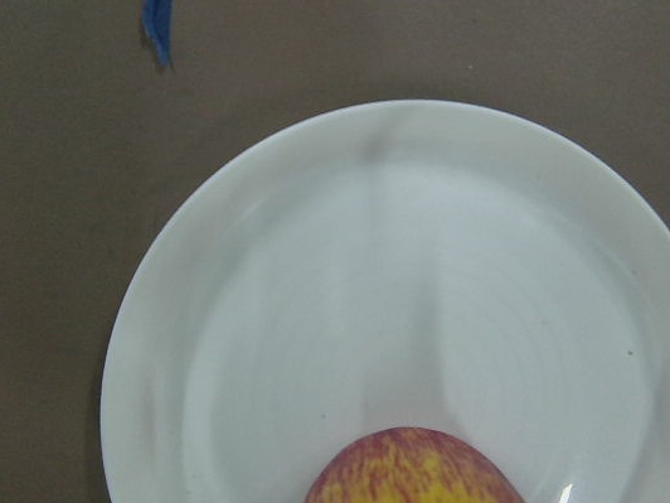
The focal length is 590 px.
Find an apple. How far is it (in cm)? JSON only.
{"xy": [404, 489], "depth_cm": 14.2}
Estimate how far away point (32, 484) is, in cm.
18.9
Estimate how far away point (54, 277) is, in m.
0.19
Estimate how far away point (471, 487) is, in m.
0.14
